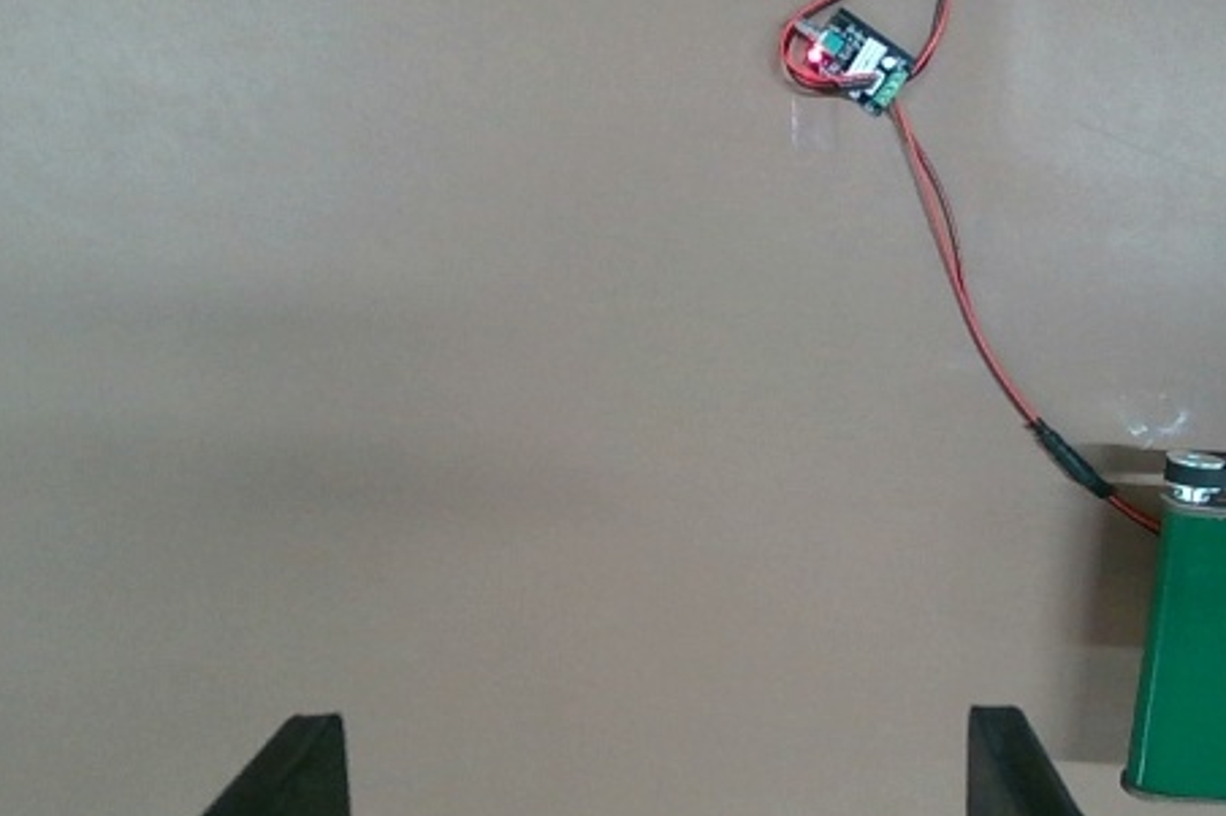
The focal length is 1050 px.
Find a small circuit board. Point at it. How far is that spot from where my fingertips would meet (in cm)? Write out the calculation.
Where the fingertips would meet: pixel (664, 734), depth: about 16.4 cm
Small circuit board: pixel (850, 52), depth: about 54.2 cm
Forward = object depth - fingertip depth = 54.2 - 16.4 = 37.8 cm
Right of the fingertips: about 7.2 cm
Down from the fingertips: about -20.9 cm
Straight-line distance = sqrt(forward^2 + right^2 + down^2) = sqrt(37.8^2 + 7.2^2 + (-20.9)^2) = 43.8 cm
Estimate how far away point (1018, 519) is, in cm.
59.0
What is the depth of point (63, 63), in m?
0.54
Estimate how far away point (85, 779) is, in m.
0.60
